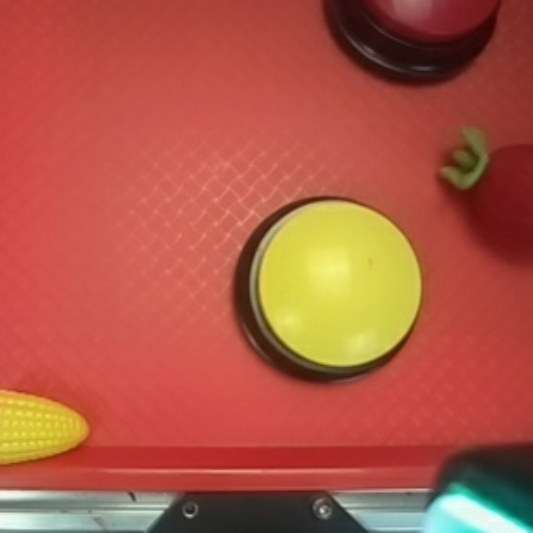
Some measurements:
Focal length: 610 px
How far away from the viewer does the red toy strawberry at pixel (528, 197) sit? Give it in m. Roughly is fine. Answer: 0.26 m from the camera.
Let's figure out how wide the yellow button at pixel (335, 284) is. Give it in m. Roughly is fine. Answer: 0.07 m or so.
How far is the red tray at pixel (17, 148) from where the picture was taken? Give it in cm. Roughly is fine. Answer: 29 cm from the camera.
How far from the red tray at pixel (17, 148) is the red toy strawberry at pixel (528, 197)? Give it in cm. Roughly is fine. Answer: Straight line: 23 cm.
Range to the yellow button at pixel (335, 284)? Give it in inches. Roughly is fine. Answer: Approximately 10 in.
